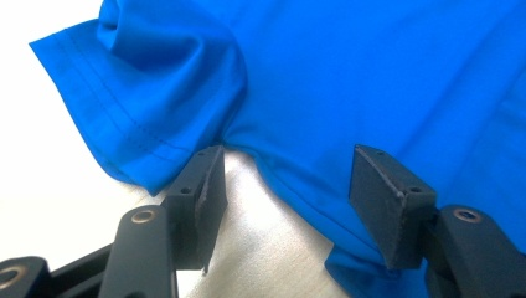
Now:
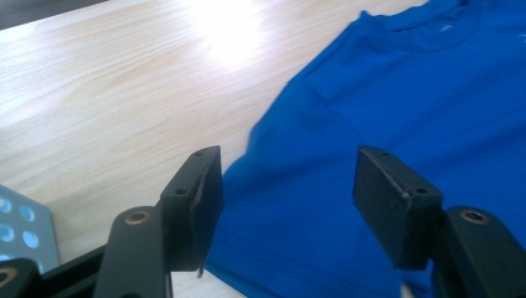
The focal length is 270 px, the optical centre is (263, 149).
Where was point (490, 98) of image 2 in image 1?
out of view
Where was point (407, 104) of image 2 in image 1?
out of view
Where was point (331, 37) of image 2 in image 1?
out of view
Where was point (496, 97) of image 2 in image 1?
out of view
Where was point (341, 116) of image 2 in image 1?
out of view
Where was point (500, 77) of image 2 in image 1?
out of view
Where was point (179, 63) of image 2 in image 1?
out of view
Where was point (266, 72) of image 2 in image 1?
out of view
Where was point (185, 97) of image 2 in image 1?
out of view
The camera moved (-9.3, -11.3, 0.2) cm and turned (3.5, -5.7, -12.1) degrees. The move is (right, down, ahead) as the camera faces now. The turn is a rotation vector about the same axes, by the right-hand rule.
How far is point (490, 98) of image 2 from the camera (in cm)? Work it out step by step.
Same point in image 1: out of view, so can't triangulate
Estimated depth ≈ 20.4 cm
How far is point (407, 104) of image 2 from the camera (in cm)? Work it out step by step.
Same point in image 1: out of view, so can't triangulate
Estimated depth ≈ 20.1 cm
